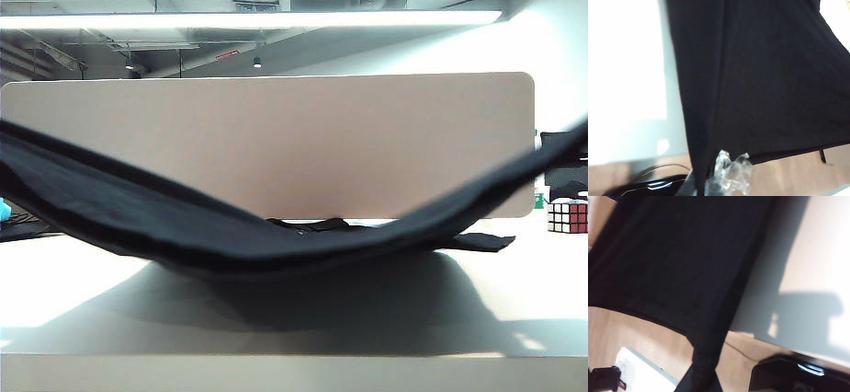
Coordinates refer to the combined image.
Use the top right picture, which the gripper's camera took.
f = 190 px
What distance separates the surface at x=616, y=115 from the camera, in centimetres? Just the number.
22.0
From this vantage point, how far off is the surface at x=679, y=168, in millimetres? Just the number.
254
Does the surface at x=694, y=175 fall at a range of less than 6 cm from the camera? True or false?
False
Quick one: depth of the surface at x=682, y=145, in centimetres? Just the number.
25.9
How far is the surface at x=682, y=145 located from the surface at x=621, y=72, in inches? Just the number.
4.9
